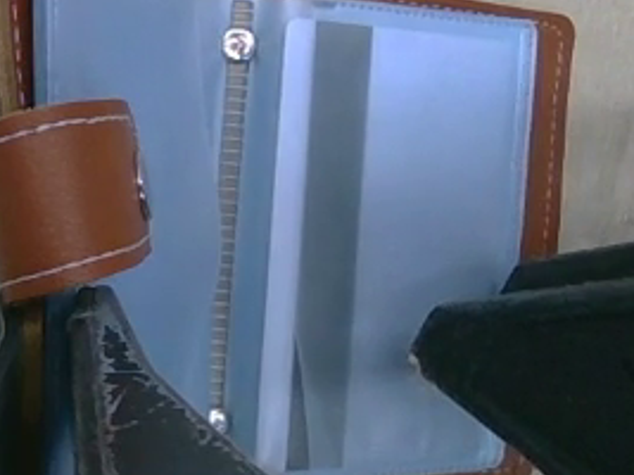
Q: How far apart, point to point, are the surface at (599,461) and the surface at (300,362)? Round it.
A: about 5 cm
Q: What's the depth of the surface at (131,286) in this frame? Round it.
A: about 16 cm
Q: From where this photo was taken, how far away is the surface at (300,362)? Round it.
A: about 20 cm
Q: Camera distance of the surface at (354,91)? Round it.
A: about 20 cm
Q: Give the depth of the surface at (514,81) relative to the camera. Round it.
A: about 22 cm
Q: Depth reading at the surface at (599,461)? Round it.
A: about 17 cm
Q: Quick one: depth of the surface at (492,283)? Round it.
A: about 22 cm
